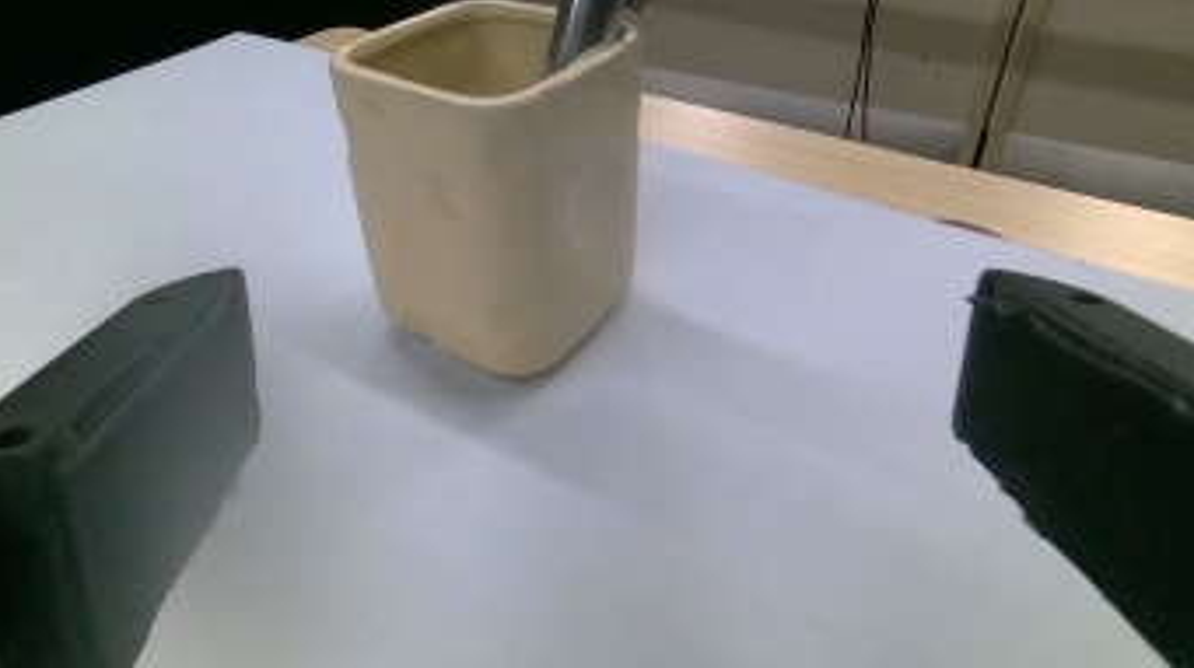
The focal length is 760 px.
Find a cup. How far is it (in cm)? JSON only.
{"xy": [491, 190], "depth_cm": 22.2}
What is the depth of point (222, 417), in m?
0.083
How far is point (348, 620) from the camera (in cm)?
20.0
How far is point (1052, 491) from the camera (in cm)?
8.0
